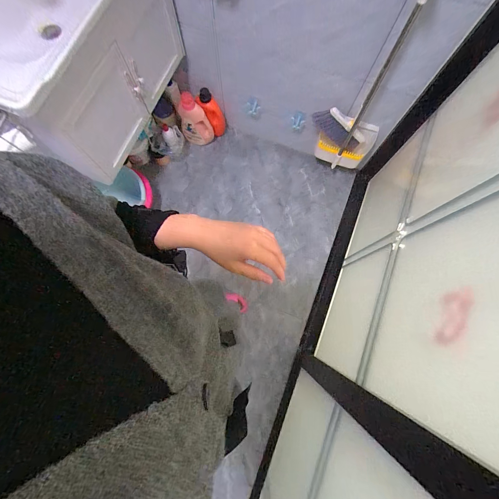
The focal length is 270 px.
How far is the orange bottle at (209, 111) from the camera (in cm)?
129.5
